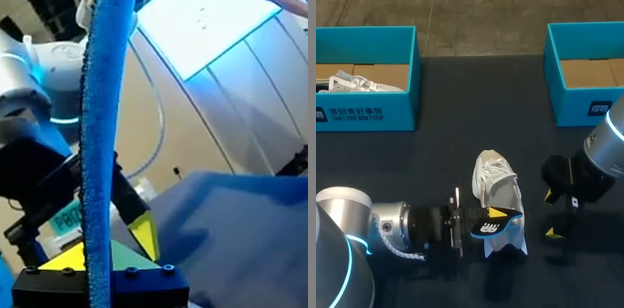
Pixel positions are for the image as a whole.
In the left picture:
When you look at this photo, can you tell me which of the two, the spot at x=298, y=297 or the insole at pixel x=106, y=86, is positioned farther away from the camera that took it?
spot at x=298, y=297
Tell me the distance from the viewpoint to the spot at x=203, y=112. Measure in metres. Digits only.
2.09
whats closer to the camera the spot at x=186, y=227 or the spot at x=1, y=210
spot at x=186, y=227
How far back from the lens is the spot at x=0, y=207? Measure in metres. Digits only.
2.27
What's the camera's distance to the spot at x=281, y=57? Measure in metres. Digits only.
2.19
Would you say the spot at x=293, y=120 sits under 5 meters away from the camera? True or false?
True.
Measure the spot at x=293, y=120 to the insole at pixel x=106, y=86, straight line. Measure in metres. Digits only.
2.58
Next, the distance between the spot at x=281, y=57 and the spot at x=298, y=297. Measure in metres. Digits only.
2.52
